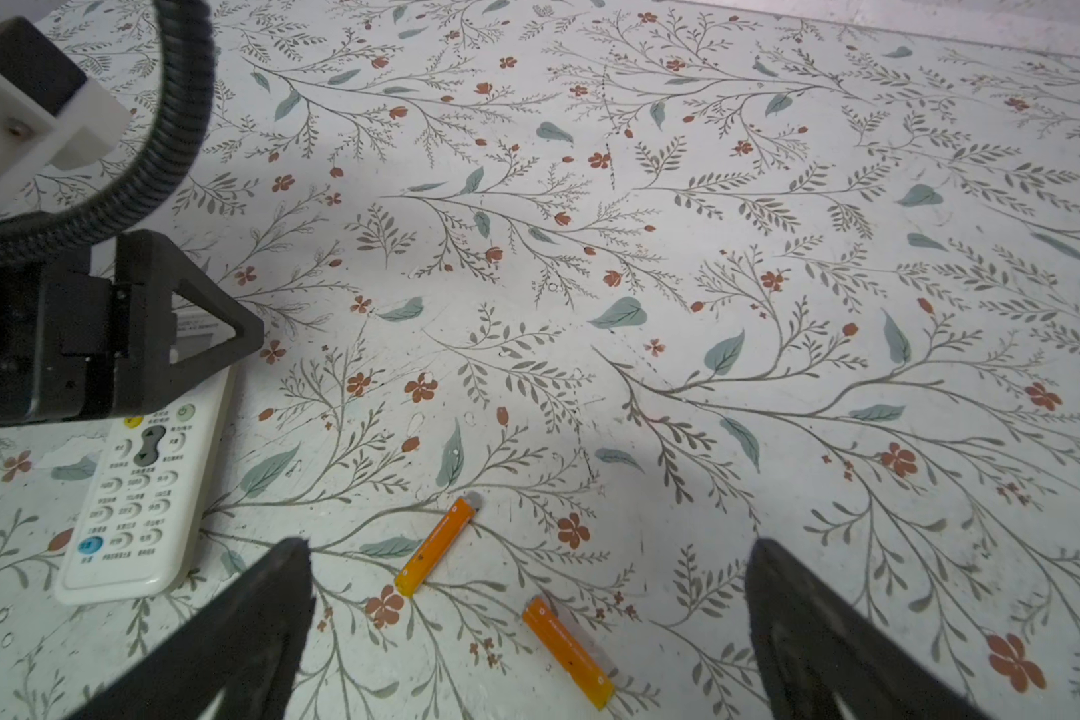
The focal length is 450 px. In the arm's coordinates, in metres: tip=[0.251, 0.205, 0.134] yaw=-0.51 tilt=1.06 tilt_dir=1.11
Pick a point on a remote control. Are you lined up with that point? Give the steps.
Remote control: at (129, 555)
Where the gripper would land if lowered straight down: (550, 598)
Offset right in the picture ≈ -0.183 m
Offset up in the picture ≈ 0.016 m
Picture right, in the arm's axes = (cos(yaw), sin(yaw)) = (cos(-0.51), sin(-0.51)) = (0.873, -0.488)
Picture up, in the arm's axes = (-sin(yaw), cos(yaw)) = (0.488, 0.873)
Move = offset right × picture right + offset up × picture up = -0.183 × (0.873, -0.488) + 0.016 × (0.488, 0.873) = (-0.152, 0.103) m
New position = tip + move = (0.251, 0.205) + (-0.152, 0.103) = (0.099, 0.308) m
Length of the move = √((-0.152)² + 0.103²) = 0.184 m
Lined up (within 0.02 m)? 0.184 ≥ 0.02, so no
